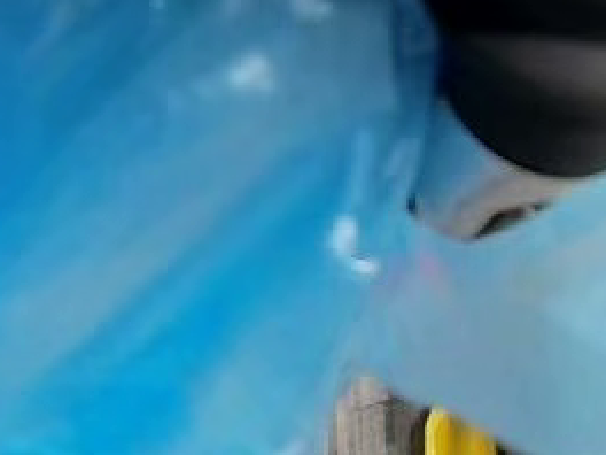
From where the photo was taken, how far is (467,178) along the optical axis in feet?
0.258

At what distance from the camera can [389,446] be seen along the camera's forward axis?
0.768 m

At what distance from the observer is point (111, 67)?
0.242ft

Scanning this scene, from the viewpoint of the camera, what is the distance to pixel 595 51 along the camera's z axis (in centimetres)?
5.7

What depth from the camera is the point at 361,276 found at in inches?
3.41

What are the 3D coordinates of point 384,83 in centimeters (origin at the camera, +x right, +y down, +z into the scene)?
(0.9, -1.6, 7.4)

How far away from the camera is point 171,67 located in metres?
0.073

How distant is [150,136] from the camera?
2.97 inches

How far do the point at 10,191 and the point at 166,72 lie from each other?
0.022m

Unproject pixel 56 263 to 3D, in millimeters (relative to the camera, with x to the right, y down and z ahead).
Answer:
(-27, 4, 79)

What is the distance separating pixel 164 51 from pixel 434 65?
0.095 feet

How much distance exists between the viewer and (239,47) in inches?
2.83

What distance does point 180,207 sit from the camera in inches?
3.08

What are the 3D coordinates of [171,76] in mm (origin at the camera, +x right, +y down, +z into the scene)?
(-14, -16, 74)

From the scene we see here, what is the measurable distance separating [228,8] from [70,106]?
2.0cm
